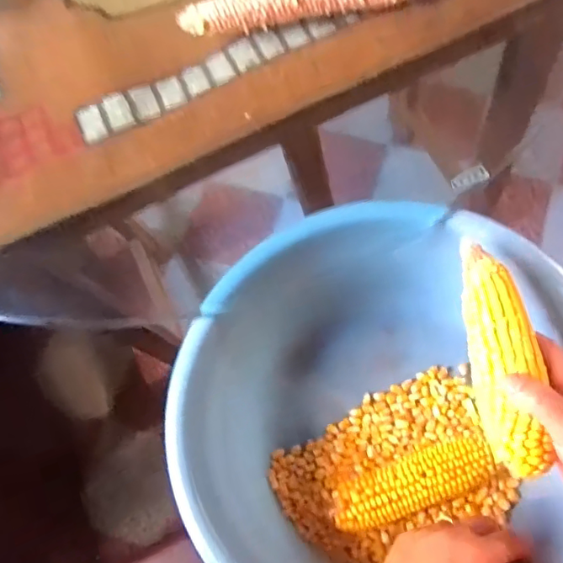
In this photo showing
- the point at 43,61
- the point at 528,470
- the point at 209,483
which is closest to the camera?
the point at 528,470

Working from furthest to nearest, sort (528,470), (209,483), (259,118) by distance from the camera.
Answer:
(259,118), (209,483), (528,470)

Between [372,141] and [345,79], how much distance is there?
742 millimetres

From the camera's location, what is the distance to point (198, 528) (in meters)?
0.380

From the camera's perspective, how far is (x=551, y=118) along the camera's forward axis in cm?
107.5

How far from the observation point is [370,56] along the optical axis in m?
0.493

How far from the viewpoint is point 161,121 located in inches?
20.22

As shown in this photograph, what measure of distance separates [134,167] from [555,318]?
1.284ft

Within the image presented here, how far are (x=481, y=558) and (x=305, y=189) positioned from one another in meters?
0.411

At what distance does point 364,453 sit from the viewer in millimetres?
467

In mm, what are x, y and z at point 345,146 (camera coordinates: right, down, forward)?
(158, -311, 1218)

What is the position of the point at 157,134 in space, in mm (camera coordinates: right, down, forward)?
(-108, -133, 510)

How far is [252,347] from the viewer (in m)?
0.461

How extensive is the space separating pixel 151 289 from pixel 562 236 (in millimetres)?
845

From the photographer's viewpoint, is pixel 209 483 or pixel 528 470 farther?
pixel 209 483

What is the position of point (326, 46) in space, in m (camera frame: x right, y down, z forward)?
(0.048, -0.221, 0.506)

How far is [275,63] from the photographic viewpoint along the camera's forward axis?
508 millimetres

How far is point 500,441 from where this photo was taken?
0.323 meters

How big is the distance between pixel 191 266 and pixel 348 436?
0.760 meters

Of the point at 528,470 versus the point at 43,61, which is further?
the point at 43,61

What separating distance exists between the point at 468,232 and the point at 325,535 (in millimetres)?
296

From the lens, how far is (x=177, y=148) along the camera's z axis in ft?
1.639
